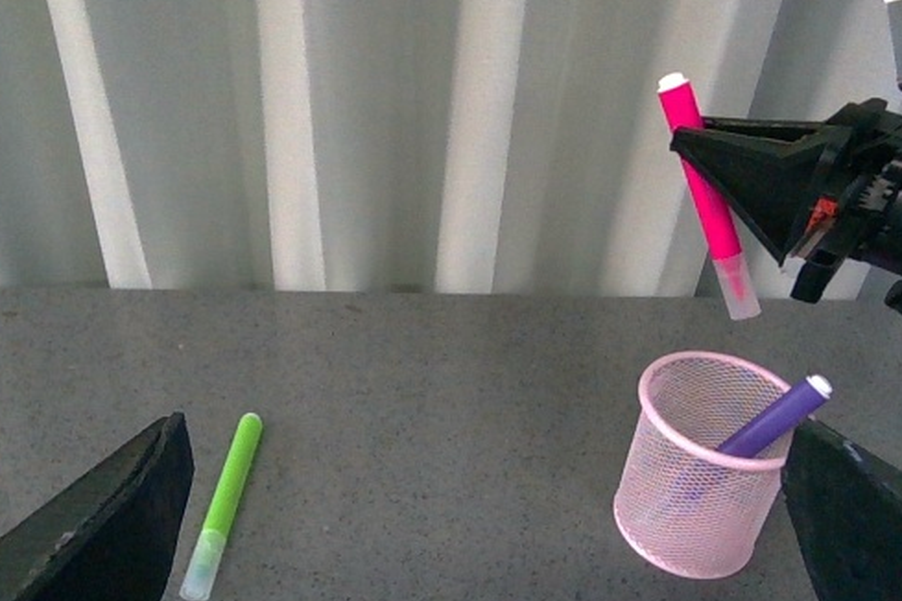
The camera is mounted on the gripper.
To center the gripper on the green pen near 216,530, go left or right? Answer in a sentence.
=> To reach the green pen near 216,530, the hand has to go left.
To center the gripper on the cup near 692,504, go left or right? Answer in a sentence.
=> To reach the cup near 692,504, the hand has to go right.
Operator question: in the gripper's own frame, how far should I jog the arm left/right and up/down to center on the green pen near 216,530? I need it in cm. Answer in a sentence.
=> To center the green pen near 216,530 on the tool axis, the gripper moves 11.9 centimeters left and 25.0 centimeters down.
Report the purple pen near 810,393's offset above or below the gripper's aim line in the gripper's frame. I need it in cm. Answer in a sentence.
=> In the end effector's frame, the vertical correction needed to align with the purple pen near 810,393 is 15.8 centimeters down.
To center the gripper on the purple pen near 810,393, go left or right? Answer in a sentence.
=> To reach the purple pen near 810,393, the hand has to go right.
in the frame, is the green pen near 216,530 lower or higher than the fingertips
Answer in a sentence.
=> The green pen near 216,530 is lower in the frame.
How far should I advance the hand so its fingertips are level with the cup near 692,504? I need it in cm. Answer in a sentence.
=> Ignoring sideways offset, the cup near 692,504 is ahead of the fingertips along the gripper's axis by 19.6 centimeters.
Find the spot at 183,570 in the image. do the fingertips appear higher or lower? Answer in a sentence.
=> The fingertips are higher in the image.
